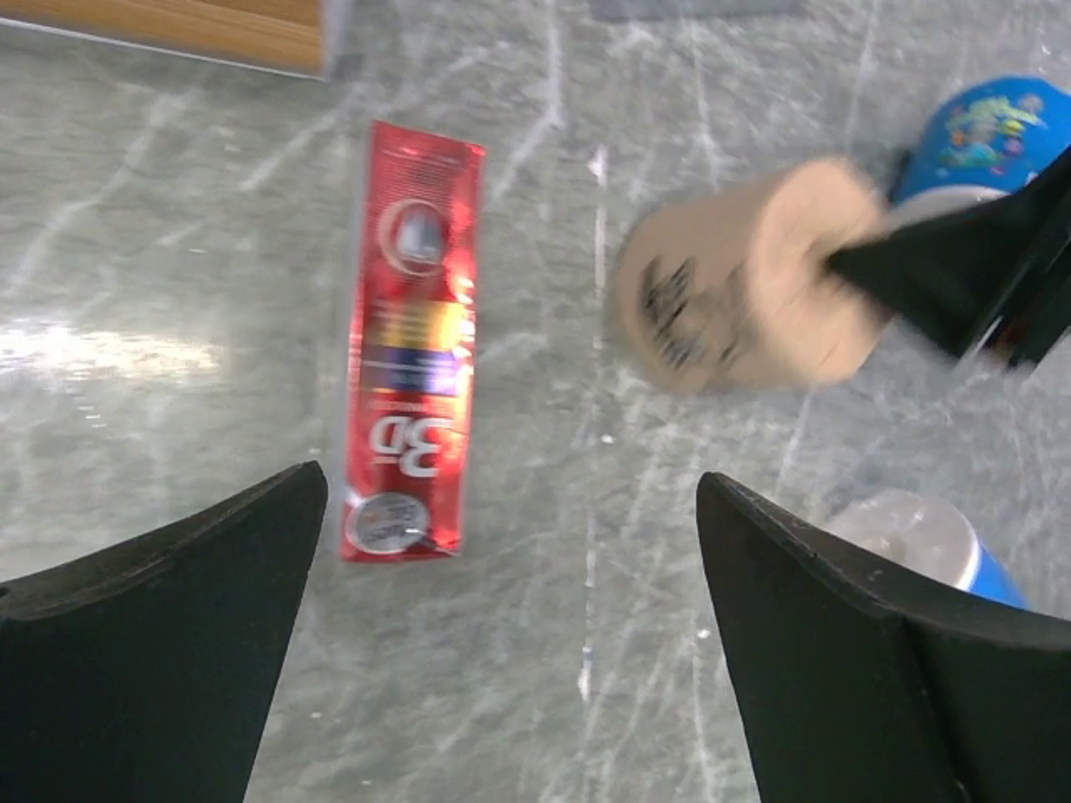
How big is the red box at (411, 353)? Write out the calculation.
Physical size: about 19.4 cm
Edge pixels: (402, 560), (421, 132)
Size in the image = sqrt((421 - 402)^2 + (560 - 132)^2) = 428 px
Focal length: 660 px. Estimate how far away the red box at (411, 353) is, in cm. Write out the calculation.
Distance from the camera = focal length * physical size / size in the image = 660 * 19.4 / 428 = 29.9 cm
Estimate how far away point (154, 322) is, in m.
0.29
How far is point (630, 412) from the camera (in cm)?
39.3
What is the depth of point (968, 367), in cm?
54.4
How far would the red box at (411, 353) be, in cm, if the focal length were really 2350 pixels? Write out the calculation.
Distance from the camera = focal length * physical size / size in the image = 2350 * 19.4 / 428 = 106.5 cm
